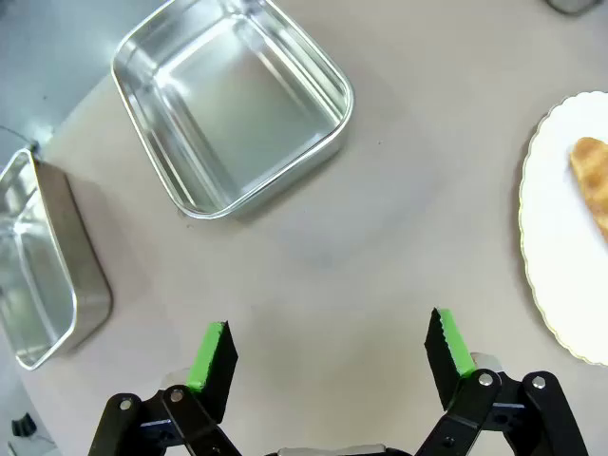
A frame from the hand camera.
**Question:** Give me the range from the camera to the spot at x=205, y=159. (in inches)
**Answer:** roughly 9.9 in

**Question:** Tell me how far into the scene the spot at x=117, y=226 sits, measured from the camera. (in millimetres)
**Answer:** roughly 270 mm

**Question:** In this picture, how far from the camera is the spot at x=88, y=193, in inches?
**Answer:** roughly 10.9 in

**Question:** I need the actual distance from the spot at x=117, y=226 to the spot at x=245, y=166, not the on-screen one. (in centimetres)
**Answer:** roughly 12.9 cm

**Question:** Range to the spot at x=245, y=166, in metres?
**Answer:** roughly 0.247 m

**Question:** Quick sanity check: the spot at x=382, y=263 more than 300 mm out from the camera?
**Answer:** nope

